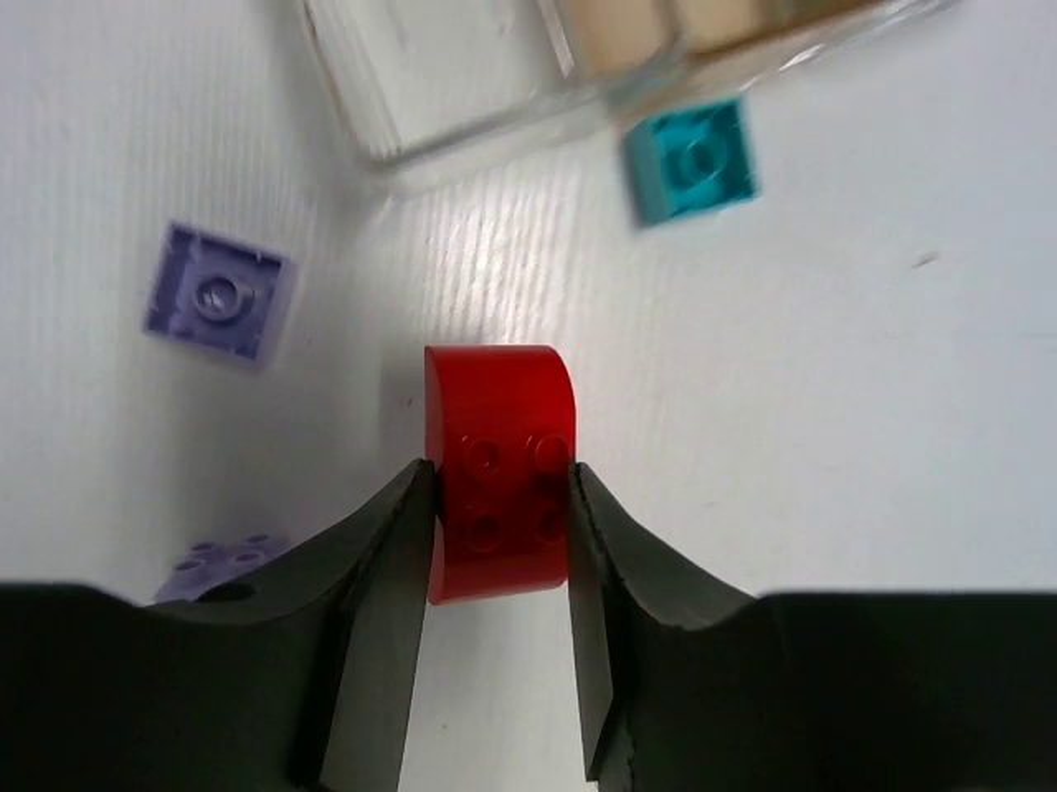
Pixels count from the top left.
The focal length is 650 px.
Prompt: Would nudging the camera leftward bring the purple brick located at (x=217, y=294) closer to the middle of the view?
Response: yes

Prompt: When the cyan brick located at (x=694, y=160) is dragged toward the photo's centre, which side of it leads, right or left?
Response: left

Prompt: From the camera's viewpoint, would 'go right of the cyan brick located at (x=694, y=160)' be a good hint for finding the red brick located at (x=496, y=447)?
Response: no

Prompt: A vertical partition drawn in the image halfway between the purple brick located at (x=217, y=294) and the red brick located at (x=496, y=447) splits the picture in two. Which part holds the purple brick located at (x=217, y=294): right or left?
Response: left

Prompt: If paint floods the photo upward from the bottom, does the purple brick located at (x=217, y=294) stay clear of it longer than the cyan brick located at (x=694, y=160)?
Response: no

